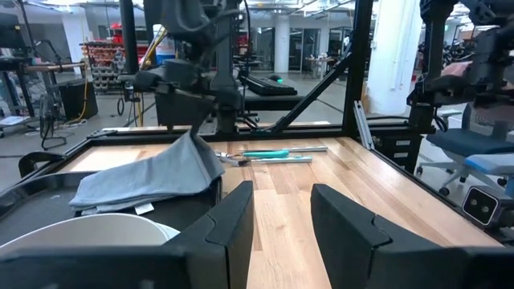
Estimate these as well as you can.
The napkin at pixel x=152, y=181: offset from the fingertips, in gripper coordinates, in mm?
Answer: 199 millimetres left, 158 millimetres down, 313 millimetres forward.
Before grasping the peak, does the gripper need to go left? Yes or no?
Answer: Yes.
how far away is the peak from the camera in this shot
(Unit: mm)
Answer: 477 millimetres.
